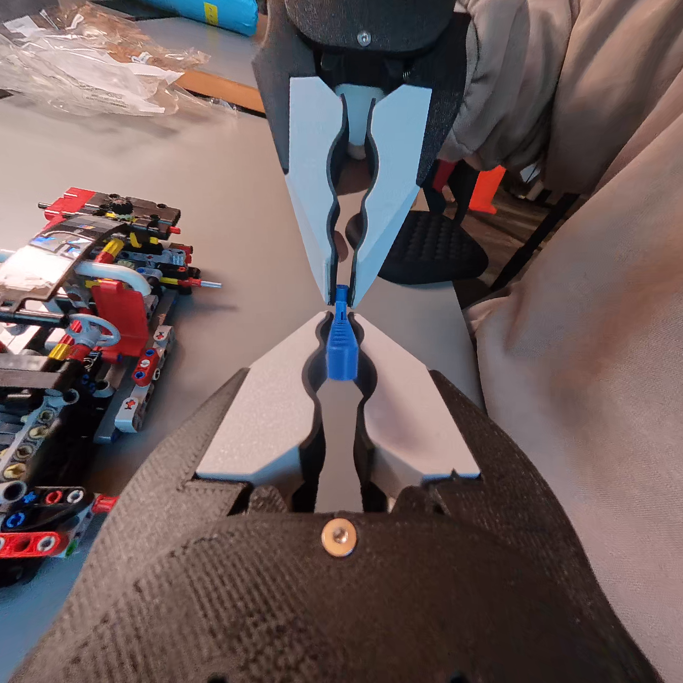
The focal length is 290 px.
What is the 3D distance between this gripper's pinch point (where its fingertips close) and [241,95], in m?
0.581

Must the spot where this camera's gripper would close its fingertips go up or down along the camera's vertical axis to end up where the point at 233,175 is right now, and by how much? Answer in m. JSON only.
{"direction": "up", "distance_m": 0.205}

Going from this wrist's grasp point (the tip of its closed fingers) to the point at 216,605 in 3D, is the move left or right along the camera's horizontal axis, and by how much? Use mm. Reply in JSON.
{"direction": "left", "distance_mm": 19}

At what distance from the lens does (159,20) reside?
670 millimetres

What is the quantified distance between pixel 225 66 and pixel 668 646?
864mm

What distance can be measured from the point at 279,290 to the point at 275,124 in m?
0.146

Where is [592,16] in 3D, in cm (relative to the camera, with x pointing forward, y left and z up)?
(20.6, -18.0, 23.3)

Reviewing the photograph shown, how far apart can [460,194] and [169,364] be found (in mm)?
1167

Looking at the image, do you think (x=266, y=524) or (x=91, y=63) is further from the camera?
(x=91, y=63)

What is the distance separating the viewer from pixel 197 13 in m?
0.741

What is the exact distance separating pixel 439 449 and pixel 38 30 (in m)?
0.698

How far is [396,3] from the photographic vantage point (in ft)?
0.395

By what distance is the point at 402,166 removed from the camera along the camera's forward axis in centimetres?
13.1

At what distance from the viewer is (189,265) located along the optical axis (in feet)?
0.848

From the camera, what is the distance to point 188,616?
41 mm

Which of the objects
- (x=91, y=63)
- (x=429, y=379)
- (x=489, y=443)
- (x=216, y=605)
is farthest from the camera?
(x=91, y=63)

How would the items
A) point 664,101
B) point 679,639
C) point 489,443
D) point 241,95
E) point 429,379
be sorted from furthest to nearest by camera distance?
1. point 241,95
2. point 664,101
3. point 679,639
4. point 429,379
5. point 489,443

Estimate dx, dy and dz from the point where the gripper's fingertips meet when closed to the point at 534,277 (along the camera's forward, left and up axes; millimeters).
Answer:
(85, -160, 39)

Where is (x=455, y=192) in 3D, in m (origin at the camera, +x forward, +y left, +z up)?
(1.075, -0.429, 0.560)

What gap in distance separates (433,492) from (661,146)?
242mm

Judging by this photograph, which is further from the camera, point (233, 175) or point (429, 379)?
point (233, 175)

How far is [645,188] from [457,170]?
1.022 metres

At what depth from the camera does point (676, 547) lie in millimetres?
129

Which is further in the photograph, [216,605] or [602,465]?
[602,465]

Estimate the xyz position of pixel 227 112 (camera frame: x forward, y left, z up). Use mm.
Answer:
(507, 202, 404)

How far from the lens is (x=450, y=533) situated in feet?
0.166

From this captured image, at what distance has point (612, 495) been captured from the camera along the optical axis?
0.152 meters
